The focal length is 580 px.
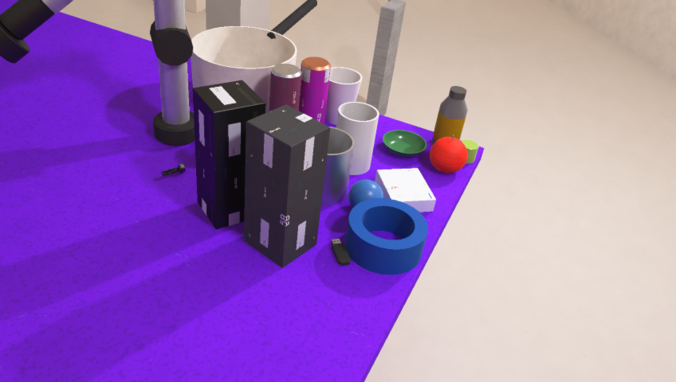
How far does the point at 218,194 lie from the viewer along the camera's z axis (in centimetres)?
80.6

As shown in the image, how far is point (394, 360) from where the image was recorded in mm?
1640

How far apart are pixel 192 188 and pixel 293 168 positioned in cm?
27.9

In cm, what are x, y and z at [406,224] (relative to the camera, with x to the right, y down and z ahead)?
(10.2, 4.9, 85.2)

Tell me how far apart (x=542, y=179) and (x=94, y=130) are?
1.98 m

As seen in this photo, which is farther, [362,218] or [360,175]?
[360,175]

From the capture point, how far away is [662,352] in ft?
5.82

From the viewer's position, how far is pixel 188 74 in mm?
1231

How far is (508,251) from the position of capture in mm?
2086

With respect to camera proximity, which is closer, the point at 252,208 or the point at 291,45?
the point at 252,208

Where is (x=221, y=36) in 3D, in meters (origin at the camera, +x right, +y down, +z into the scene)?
(-0.236, -0.313, 1.168)

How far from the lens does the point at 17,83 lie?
1121mm

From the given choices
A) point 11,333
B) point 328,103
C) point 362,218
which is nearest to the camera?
point 11,333

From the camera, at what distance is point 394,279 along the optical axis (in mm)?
799

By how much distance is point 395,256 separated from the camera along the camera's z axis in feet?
2.58

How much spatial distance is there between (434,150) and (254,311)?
17.68 inches

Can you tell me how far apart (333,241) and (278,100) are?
0.30 m
